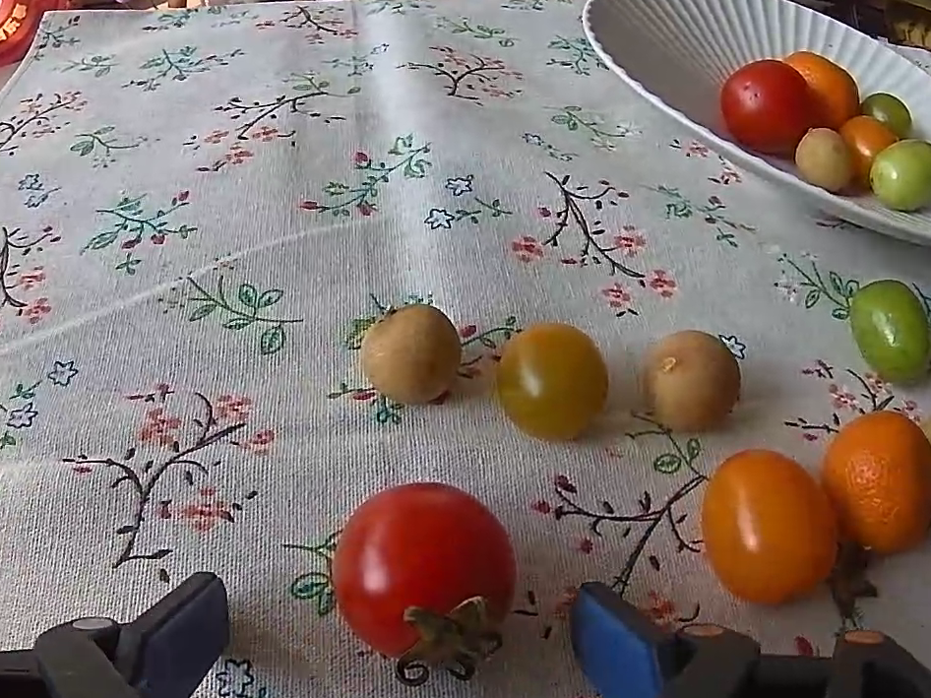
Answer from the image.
Suppose the red tomato at 422,545 is to be moved into the green fruit at 888,319's column of the photo. Is the needed shift toward the right?
a) no b) yes
b)
If someone looked at this image through the back of the sheet, on which side of the tan round fruit at 411,354 would they see the green fruit at 888,319, right or left?
a) right b) left
b)
With pixel rows counted downward from the top edge, which has the smaller row number, the red tomato at 422,545 or the tan round fruit at 411,354?
a) the tan round fruit b) the red tomato
a)
If I push the white ribbed plate at 674,38 from its left side, will it move away from the centre or toward the centre of the photo?
a) toward the centre b) away from the centre
b)
Which of the green fruit at 888,319 or the red tomato at 422,545 has the larger y coordinate if y increases downward in the image?
a) the green fruit b) the red tomato
b)
